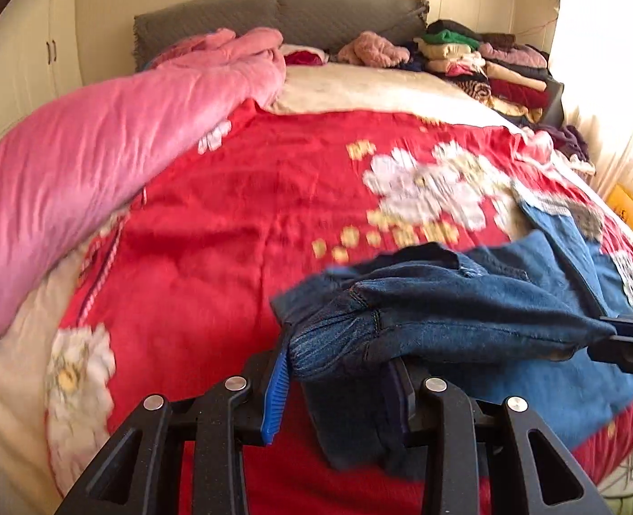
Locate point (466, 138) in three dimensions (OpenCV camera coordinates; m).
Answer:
(0.281, -0.229, 0.438)

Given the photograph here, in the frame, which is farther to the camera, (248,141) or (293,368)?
(248,141)

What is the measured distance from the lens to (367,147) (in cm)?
35.6

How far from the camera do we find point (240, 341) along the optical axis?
0.625ft

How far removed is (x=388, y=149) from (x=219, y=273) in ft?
0.937

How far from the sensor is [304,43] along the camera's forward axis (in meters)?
1.466

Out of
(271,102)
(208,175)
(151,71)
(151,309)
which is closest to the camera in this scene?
(151,309)

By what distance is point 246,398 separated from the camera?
71mm

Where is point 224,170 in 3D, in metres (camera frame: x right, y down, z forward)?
(-0.114, -0.106, 0.317)

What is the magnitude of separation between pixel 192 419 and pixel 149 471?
0.081 feet

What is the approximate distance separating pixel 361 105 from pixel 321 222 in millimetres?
554

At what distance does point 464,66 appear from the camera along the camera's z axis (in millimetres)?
1228

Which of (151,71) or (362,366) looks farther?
(151,71)

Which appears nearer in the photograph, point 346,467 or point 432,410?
point 432,410

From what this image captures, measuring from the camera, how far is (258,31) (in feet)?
3.816

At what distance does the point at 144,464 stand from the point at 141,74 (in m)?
0.568

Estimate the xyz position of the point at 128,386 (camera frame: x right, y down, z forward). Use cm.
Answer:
(-14.2, 9.4, 15.6)

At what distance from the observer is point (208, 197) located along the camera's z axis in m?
0.297

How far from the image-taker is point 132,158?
1.031 feet

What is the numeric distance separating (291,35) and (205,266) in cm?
190.9

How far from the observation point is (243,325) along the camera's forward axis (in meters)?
0.202

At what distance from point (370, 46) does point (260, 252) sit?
1.651 m

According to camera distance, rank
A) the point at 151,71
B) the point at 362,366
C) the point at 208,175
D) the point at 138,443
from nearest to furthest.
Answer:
the point at 138,443 → the point at 362,366 → the point at 208,175 → the point at 151,71
